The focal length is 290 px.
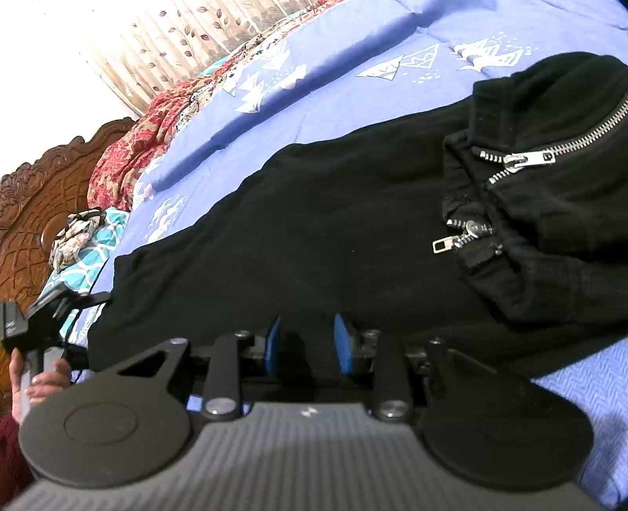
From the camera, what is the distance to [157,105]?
43.26 inches

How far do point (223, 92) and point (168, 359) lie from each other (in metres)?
0.747

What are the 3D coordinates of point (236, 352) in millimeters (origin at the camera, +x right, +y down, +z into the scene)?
(-21, 29, 83)

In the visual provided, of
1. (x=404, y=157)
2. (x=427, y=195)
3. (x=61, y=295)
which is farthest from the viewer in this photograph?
(x=61, y=295)

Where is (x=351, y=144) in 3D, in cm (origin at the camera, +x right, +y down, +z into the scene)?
(3.5, -8.7, 22.3)

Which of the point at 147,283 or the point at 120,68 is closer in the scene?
the point at 147,283

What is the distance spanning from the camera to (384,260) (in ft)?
0.505

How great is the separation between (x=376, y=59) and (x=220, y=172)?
13.71 inches

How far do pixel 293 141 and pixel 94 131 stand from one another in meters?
1.473

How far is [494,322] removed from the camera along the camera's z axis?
0.316 ft

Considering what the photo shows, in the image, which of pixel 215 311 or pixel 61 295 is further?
pixel 61 295

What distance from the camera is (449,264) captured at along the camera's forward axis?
127 millimetres

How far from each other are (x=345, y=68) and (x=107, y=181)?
37.66 inches

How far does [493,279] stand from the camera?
0.103 metres

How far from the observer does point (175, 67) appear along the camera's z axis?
1214 millimetres

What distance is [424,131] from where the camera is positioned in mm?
172

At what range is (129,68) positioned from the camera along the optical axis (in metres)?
1.195

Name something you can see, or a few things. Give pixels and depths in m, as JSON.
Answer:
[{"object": "pants", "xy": [314, 220], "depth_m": 0.208}]
